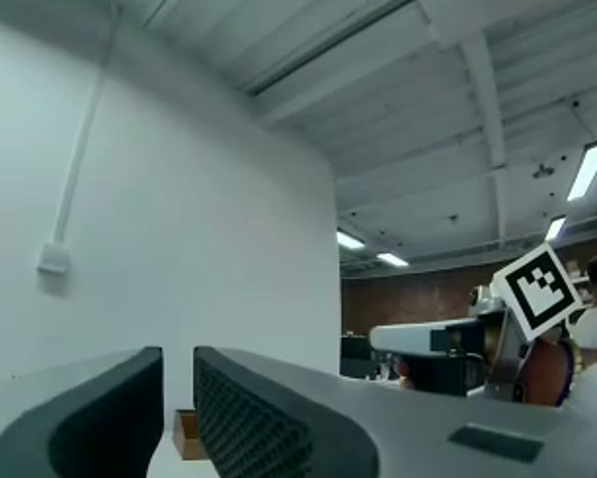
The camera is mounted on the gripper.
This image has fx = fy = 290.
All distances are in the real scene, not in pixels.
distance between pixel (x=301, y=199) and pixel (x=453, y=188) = 228 centimeters
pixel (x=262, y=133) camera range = 186 centimeters
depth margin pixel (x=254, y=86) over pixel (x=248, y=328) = 35 centimeters
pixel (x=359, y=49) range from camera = 156 centimeters
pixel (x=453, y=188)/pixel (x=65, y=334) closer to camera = pixel (x=65, y=334)
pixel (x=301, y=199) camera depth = 208 centimeters
